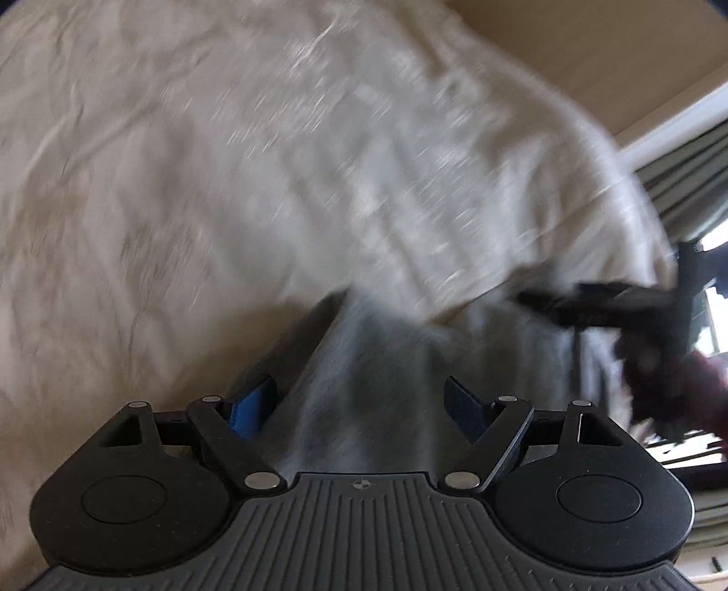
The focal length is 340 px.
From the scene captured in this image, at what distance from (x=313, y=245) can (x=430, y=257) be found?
88 mm

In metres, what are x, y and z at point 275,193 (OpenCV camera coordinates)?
(-0.052, -0.070, 0.196)

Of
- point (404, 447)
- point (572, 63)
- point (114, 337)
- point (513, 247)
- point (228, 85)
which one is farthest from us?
point (572, 63)

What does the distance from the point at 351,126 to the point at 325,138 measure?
3.4cm

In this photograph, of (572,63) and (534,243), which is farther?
(572,63)

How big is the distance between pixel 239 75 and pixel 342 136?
0.10 m

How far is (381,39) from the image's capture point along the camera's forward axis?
34.4 cm

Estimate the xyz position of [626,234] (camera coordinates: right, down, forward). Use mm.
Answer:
(371, -104, 363)

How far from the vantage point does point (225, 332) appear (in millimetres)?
158

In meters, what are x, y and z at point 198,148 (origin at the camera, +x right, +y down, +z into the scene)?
(-0.101, -0.099, 0.177)

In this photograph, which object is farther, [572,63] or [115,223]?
[572,63]

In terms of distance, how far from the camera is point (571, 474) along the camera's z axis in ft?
0.18

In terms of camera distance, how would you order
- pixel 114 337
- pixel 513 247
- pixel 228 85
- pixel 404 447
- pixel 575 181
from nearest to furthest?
pixel 114 337, pixel 404 447, pixel 228 85, pixel 513 247, pixel 575 181

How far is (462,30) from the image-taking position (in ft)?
1.55

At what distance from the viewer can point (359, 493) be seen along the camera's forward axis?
58 mm

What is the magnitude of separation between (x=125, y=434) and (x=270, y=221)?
5.66 inches

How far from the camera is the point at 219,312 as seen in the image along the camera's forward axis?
0.518 ft

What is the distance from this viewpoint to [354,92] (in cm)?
26.9

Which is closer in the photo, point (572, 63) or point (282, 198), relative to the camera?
point (282, 198)

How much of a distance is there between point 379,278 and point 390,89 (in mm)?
227

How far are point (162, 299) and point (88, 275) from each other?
0.04 metres

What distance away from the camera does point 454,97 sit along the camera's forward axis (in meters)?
0.35

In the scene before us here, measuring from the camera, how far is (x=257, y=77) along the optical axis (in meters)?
0.22
